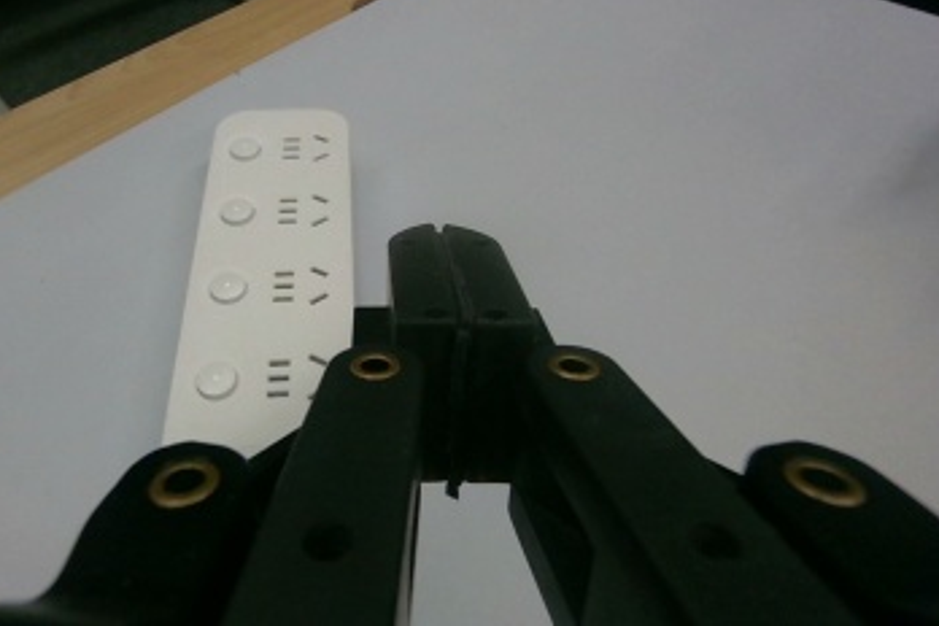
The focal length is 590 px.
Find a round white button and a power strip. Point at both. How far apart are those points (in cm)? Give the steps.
Round white button: pixel (217, 381), depth ~ 21.1 cm
Power strip: pixel (268, 317), depth ~ 23.0 cm
Gap across the image ~ 2.7 cm
Depth gap = 23.0 - 21.1 = 1.9 cm
Total distance = sqrt(gap across the image**2 + depth gap**2) = sqrt(2.7**2 + 1.9**2) = 3.3 cm
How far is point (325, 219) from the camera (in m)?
0.261
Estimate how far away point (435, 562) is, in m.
0.206
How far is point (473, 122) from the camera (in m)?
0.351
